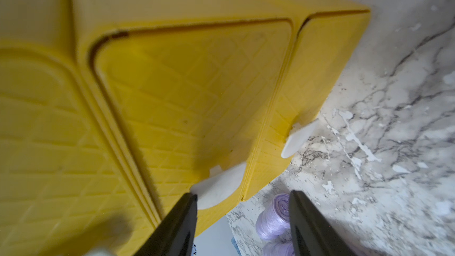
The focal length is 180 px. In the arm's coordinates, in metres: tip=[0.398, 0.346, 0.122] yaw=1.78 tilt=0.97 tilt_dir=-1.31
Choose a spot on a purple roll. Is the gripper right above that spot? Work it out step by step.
Purple roll: at (273, 222)
Going straight down, the gripper lands at: (348, 128)
Error right in the picture: about -0.041 m
Error up in the picture: about -0.164 m
Picture right, in the arm's axes = (cos(yaw), sin(yaw)) = (cos(1.78), sin(1.78)) = (-0.208, 0.978)
Picture up, in the arm's axes = (-sin(yaw), cos(yaw)) = (-0.978, -0.208)
Move = error right * picture right + error up * picture up = -0.041 * (-0.208, 0.978) + (-0.164) * (-0.978, -0.208) = (0.169, -0.006) m
New position = tip + move = (0.398, 0.346) + (0.169, -0.006) = (0.567, 0.340) m
Length of the move = sqrt(0.169^2 + (-0.006)^2) = 0.169 m
Lined up (within 0.02 m)? 0.169 >= 0.02, so no
